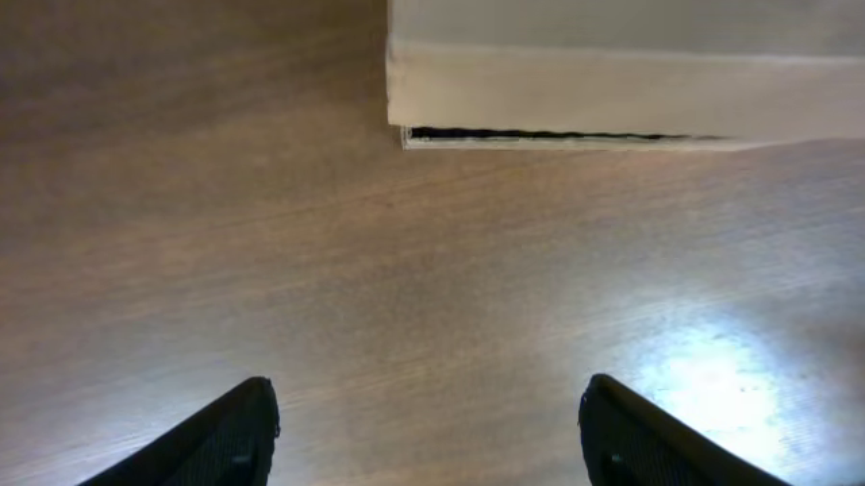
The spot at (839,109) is 0.119 m above the table.
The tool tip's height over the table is 0.160 m.
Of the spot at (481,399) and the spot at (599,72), the spot at (599,72) is higher.
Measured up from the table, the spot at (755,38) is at 0.137 m.
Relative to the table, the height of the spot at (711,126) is 0.107 m.
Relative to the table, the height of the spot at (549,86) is 0.126 m.
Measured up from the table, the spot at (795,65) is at 0.136 m.
